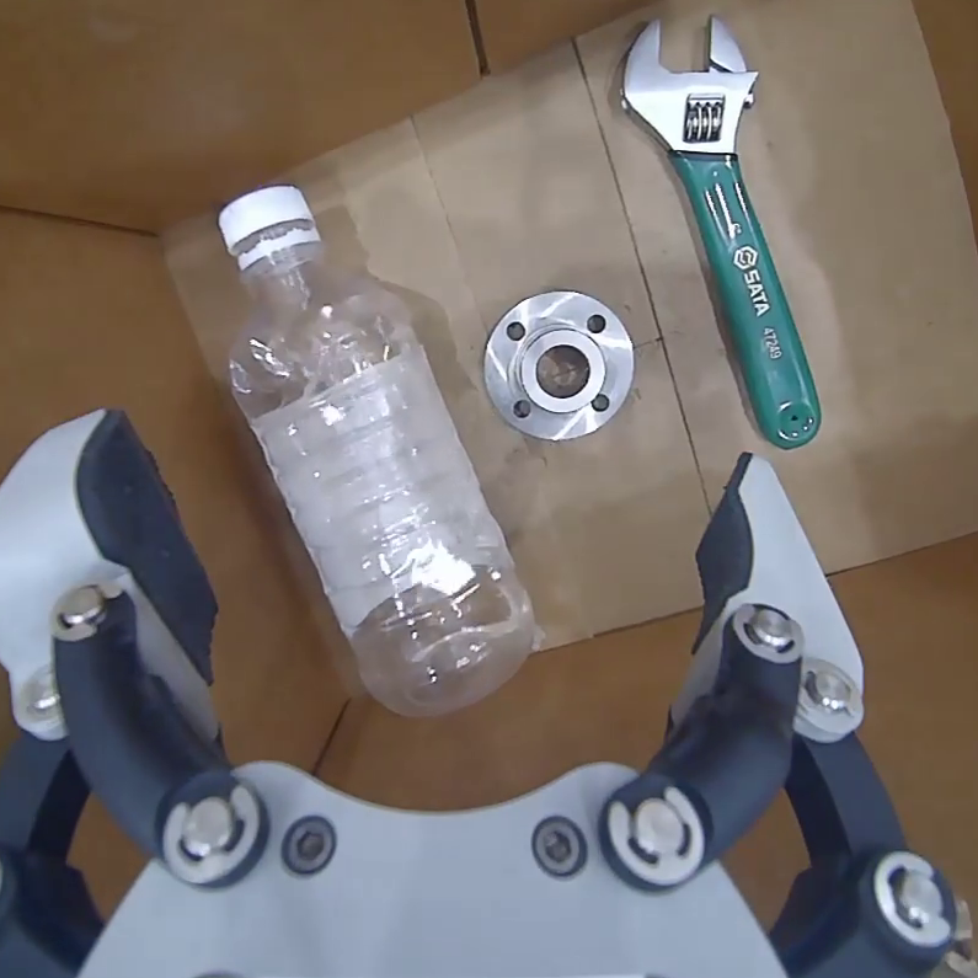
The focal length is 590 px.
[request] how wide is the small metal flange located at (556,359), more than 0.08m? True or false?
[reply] false
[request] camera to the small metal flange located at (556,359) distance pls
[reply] about 0.23m
